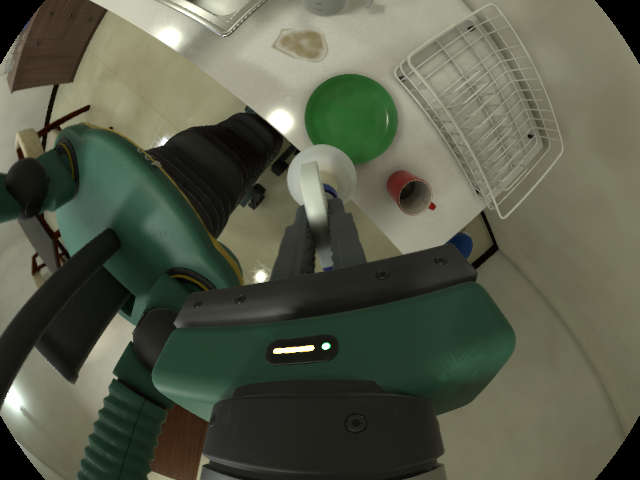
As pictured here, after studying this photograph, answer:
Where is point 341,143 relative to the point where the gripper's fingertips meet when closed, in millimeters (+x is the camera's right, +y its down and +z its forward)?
(45, -187, 258)

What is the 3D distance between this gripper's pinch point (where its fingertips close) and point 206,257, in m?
0.223

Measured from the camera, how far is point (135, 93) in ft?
3.239

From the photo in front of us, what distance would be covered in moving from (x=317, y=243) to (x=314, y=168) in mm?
53

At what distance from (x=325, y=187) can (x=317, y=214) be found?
5.9 cm

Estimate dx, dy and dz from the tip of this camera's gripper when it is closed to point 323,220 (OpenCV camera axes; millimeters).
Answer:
(1, 9, -38)

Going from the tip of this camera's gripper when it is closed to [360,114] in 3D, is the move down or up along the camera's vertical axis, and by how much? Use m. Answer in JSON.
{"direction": "up", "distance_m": 0.246}

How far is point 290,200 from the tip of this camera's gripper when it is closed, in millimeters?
1320

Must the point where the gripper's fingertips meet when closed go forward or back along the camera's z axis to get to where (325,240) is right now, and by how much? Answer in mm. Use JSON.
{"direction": "back", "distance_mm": 32}

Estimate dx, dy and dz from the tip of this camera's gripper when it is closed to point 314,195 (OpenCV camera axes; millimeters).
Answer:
(-5, -8, -42)

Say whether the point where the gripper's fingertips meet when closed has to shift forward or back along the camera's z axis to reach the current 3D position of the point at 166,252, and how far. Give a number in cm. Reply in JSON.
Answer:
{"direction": "forward", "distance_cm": 11.2}

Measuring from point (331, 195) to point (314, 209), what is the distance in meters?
0.054

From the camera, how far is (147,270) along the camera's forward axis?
12.46 inches

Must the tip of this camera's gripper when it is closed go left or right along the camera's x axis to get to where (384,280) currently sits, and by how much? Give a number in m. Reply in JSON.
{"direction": "right", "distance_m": 0.018}

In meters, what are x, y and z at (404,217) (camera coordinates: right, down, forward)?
(0.217, -0.058, 0.535)

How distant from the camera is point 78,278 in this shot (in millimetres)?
183

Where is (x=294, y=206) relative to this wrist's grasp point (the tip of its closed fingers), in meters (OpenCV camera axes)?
(-0.176, -0.208, 1.303)

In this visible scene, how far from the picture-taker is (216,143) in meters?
0.534

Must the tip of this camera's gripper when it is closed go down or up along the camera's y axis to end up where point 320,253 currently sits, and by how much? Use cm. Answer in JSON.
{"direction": "down", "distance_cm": 3.1}

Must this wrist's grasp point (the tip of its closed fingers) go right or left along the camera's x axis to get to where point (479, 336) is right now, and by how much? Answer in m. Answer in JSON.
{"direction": "right", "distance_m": 0.035}
